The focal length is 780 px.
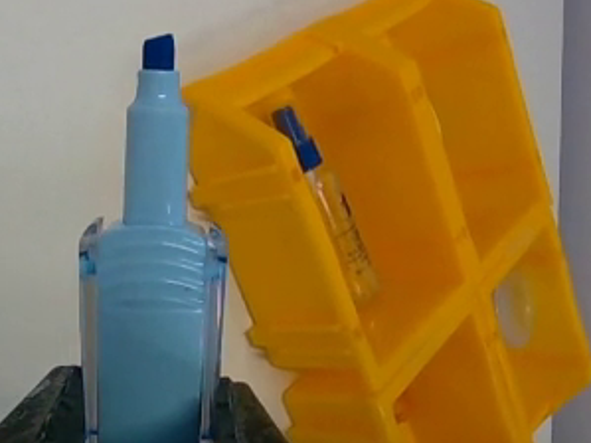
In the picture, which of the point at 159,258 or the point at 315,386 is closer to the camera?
the point at 159,258

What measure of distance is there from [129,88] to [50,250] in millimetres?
98

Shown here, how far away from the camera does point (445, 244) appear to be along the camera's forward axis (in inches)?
18.71

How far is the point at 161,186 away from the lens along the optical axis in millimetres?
133

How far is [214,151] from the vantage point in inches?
15.79

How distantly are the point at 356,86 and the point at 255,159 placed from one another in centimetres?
11.0

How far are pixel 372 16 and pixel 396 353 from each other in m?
0.210

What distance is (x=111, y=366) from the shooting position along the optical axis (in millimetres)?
135

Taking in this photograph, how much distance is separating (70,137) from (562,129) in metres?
0.591

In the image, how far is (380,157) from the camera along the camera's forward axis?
475 mm

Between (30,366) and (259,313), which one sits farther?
(259,313)

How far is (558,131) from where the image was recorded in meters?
0.797

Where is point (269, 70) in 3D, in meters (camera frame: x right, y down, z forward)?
(-0.015, -0.081, 0.432)

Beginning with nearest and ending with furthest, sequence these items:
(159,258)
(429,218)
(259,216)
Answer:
(159,258), (259,216), (429,218)

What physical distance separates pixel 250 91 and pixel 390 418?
0.185 metres

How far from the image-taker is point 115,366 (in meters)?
0.135

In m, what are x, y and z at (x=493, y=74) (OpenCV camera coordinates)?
(0.128, -0.095, 0.547)

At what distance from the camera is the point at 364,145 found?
47.7 centimetres

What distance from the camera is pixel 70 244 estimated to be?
1.199ft

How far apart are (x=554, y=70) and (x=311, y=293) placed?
0.482 metres

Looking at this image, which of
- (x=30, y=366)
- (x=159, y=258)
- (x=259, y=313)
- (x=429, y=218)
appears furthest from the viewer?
(x=429, y=218)

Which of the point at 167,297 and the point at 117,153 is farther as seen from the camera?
the point at 117,153

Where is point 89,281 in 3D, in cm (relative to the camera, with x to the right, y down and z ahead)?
(-3.7, 1.1, 13.6)
